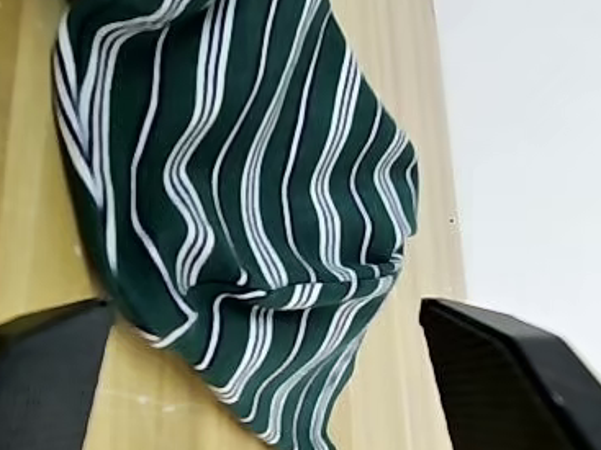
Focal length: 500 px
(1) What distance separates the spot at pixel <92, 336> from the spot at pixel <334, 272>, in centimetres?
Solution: 19.1
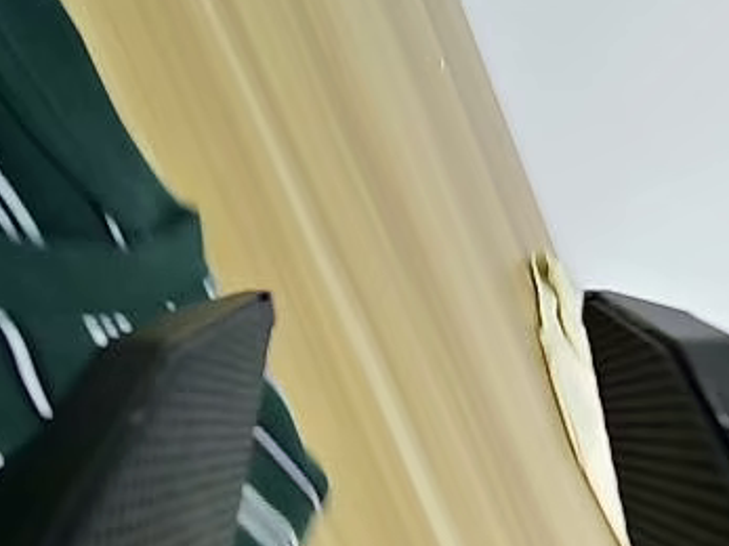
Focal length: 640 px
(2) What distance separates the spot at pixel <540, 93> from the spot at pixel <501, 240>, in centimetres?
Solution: 14.7
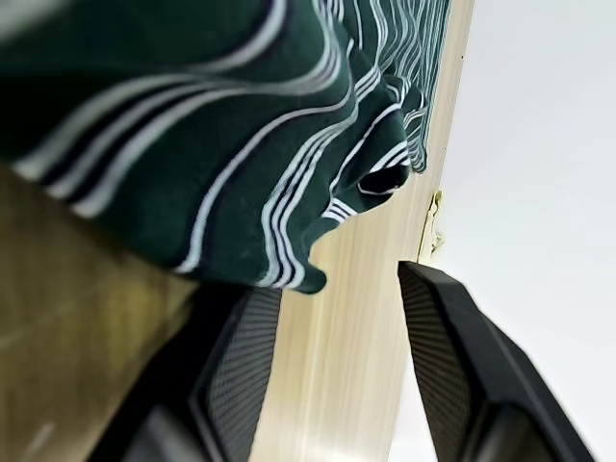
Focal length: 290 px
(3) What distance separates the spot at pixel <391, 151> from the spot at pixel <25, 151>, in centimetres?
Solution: 11.7
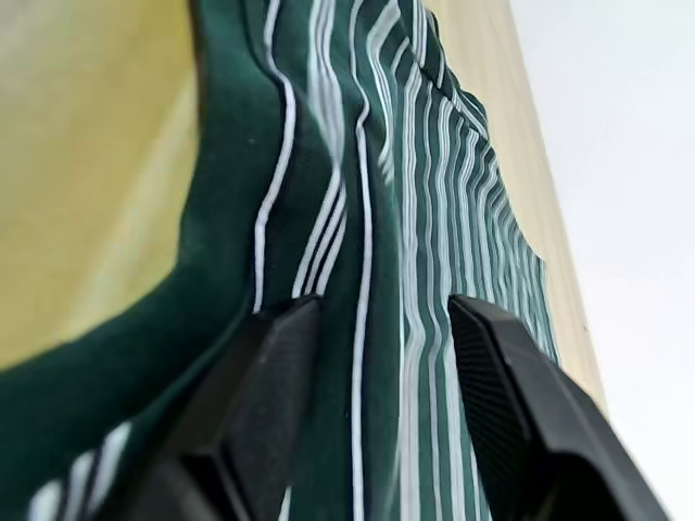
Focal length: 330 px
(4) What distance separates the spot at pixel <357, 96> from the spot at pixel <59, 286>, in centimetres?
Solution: 12.3
